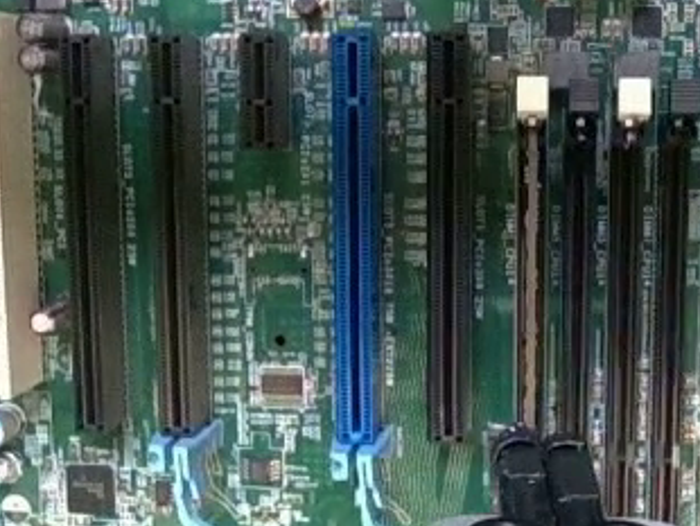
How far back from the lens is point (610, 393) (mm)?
~195 mm
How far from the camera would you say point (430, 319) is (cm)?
~19.7 cm
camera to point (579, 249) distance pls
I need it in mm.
~191 mm
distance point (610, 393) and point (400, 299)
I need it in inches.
~2.0 in
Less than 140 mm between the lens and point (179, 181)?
no
